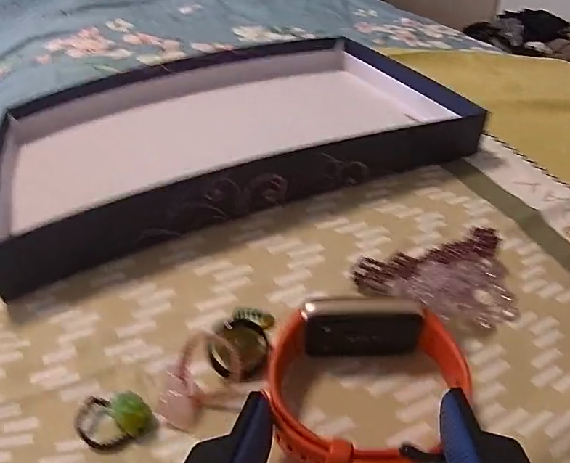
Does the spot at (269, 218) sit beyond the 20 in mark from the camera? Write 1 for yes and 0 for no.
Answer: 0
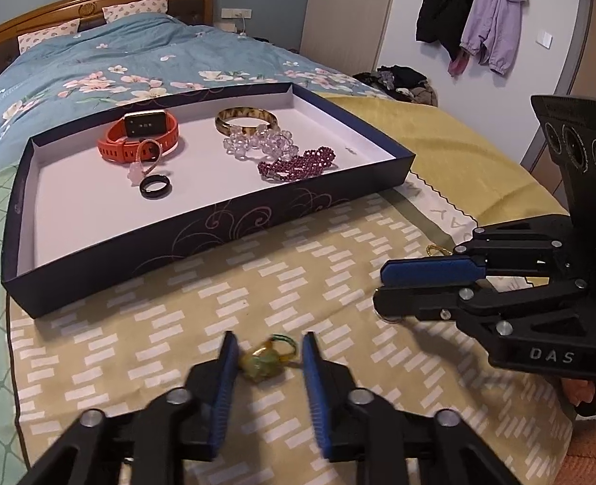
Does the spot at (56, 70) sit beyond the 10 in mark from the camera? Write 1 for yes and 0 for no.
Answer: 1
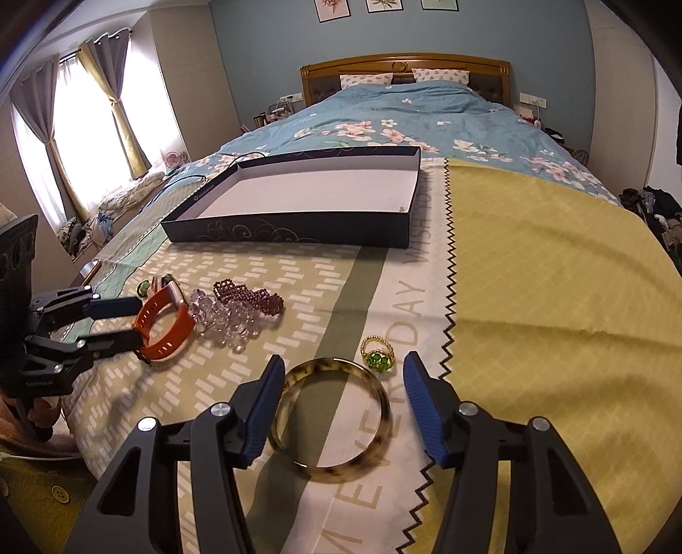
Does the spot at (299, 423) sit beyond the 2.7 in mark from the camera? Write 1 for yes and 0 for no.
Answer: 1
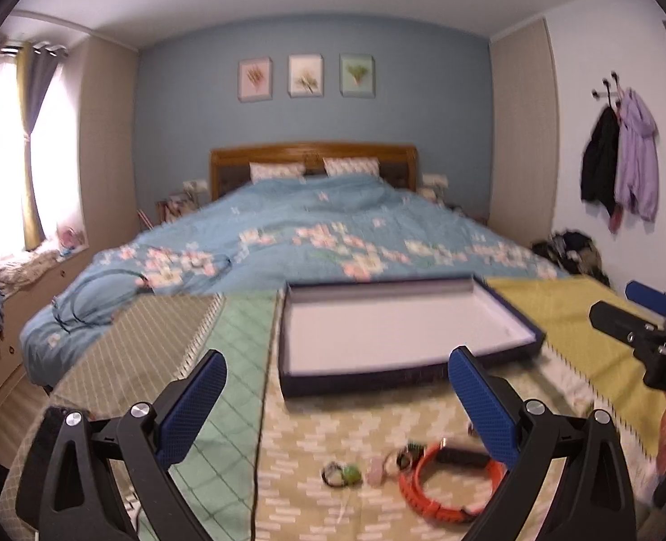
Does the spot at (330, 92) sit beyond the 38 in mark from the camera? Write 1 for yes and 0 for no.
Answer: 1
